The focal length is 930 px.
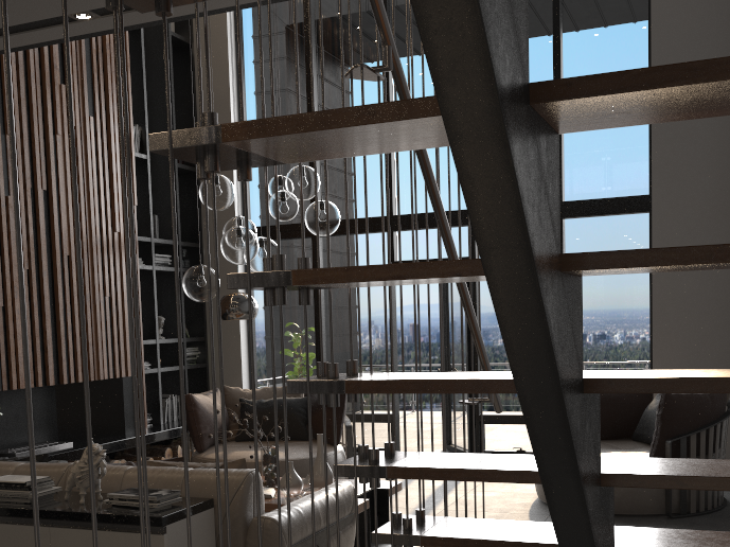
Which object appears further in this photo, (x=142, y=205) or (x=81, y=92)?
(x=142, y=205)

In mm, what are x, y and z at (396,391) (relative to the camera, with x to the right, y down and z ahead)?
(66, 243, 1899)

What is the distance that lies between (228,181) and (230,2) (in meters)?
2.62

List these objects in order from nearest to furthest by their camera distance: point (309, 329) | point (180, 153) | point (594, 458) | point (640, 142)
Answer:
point (180, 153) → point (594, 458) → point (640, 142) → point (309, 329)

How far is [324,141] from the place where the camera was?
1.54 meters

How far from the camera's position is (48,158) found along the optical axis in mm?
7797

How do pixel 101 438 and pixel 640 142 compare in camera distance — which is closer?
pixel 101 438

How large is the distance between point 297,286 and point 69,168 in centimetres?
675

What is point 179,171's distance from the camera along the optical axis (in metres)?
10.2

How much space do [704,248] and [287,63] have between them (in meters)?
9.22

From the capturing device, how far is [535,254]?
135 cm

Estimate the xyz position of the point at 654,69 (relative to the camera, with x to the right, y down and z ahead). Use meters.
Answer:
(0.38, -0.26, 1.28)

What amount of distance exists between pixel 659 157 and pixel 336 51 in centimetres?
354

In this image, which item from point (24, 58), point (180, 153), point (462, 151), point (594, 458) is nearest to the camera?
point (462, 151)

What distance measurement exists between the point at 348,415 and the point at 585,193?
129 inches

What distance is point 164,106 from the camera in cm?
998

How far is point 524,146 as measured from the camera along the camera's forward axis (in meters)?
1.30

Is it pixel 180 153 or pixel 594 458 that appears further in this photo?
pixel 594 458

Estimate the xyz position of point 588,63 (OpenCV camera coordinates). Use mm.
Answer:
(2097, -1947, 9173)

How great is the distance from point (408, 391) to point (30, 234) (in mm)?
6281

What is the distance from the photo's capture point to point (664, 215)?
28.2ft

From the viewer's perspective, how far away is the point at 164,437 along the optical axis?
879 cm

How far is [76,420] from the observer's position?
8.36 meters
